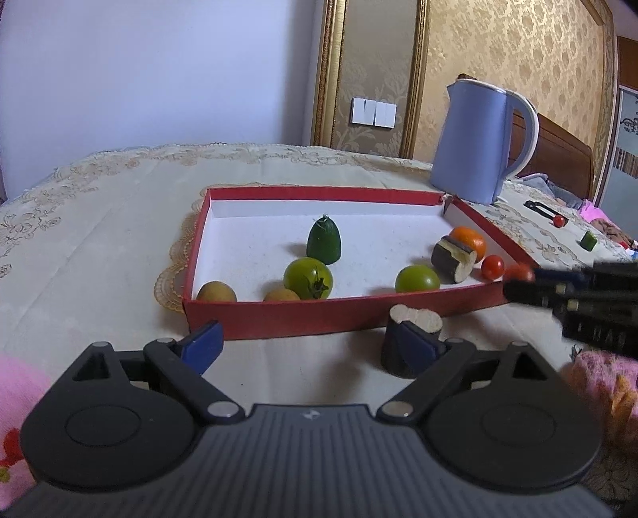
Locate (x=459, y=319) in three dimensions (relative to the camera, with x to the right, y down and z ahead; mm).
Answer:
(116, 53, 207)

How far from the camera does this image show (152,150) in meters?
0.576

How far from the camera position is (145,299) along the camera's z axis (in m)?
0.194

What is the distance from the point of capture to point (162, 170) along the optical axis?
0.457 metres

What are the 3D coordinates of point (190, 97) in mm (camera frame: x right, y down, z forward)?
(-383, -491, 794)

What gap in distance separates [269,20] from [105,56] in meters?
0.551

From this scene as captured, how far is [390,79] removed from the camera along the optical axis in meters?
0.870

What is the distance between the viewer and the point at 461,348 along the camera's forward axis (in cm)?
8.6

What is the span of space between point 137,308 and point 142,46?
92.7 centimetres

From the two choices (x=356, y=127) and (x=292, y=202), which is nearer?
(x=292, y=202)

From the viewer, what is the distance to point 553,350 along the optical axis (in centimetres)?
17.6

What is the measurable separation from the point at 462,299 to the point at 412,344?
4.22 inches

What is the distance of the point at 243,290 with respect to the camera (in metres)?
0.216

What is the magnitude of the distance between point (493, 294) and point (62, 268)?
1.257 ft

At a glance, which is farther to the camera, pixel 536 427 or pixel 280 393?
pixel 280 393

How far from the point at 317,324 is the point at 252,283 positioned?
7.0 cm

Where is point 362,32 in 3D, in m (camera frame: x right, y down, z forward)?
(0.168, -0.715, 0.764)

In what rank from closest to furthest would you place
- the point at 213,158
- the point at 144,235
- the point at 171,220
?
the point at 144,235
the point at 171,220
the point at 213,158

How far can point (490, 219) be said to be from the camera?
41.8 cm

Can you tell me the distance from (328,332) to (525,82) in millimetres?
1713

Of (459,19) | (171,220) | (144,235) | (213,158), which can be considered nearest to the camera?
(144,235)

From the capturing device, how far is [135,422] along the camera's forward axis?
4.9 cm

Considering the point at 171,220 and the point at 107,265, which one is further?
the point at 171,220
